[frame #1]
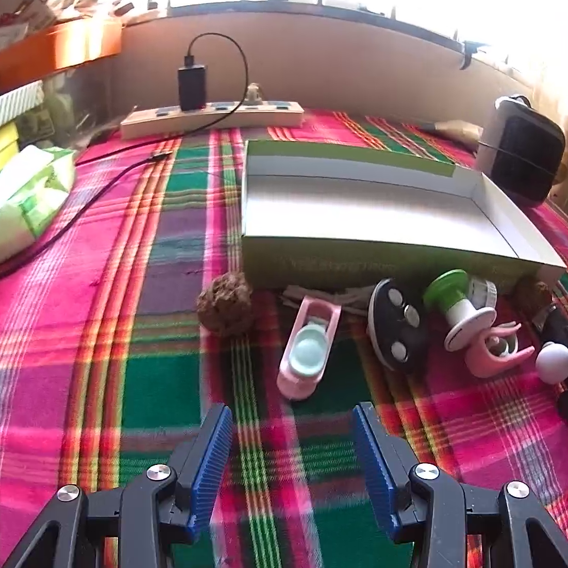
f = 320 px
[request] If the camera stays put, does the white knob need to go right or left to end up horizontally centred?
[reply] Left.
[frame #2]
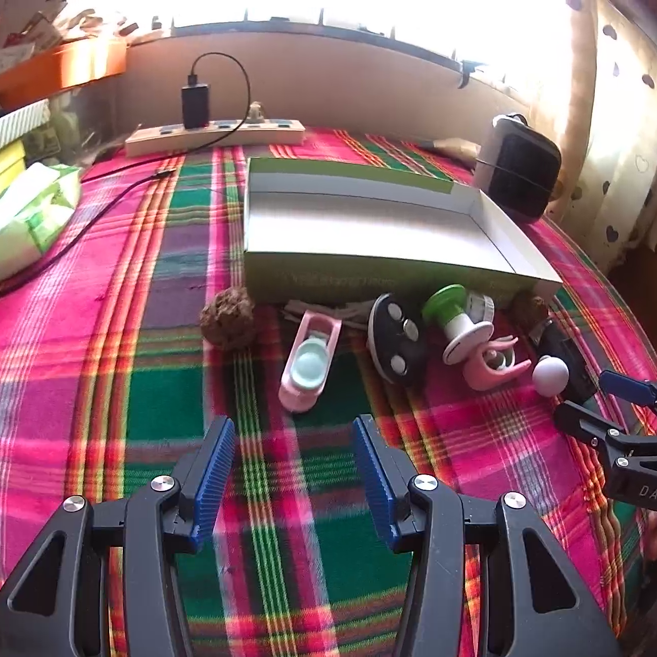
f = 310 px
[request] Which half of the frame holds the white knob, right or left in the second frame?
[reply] Right.
